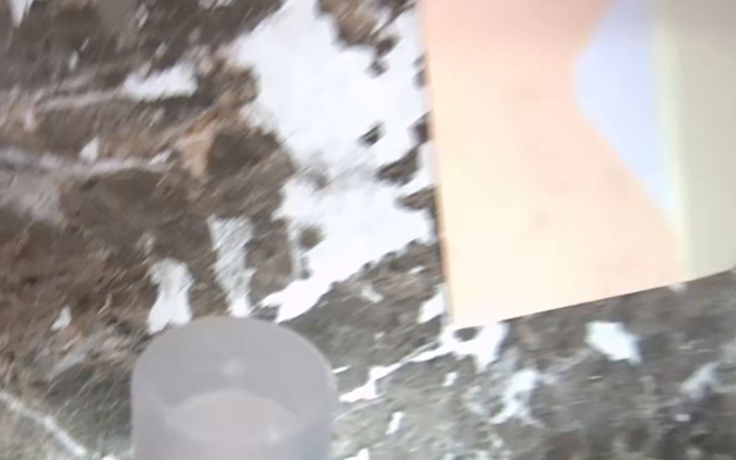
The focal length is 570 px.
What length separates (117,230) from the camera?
0.568 feet

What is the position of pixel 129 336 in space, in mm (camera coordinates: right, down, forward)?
(-79, 33, 176)

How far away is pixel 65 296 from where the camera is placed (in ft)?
0.55

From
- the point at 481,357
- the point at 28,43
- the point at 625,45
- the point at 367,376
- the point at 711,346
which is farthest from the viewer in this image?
the point at 711,346

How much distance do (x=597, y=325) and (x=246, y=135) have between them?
163mm

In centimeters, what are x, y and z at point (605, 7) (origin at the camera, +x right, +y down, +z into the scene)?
(8.9, -8.3, 25.6)

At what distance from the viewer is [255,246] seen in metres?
0.20

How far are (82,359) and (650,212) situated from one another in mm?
231

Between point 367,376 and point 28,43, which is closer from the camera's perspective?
point 28,43

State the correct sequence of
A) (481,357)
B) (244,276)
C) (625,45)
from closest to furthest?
(244,276) → (481,357) → (625,45)

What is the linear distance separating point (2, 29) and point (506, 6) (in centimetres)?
18.3

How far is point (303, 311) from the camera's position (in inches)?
8.04

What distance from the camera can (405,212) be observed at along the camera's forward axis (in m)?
0.22

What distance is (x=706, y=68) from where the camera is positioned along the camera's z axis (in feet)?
0.92

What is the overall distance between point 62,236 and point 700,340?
26.7cm

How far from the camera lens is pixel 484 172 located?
0.769ft

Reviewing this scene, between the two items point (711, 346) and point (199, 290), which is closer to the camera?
point (199, 290)

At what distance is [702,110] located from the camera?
0.28 metres

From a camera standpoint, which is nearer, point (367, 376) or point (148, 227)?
point (148, 227)

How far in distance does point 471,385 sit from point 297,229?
91 mm

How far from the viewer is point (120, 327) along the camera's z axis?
6.86 inches

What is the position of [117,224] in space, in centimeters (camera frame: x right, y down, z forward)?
(-8.2, -0.2, 17.3)
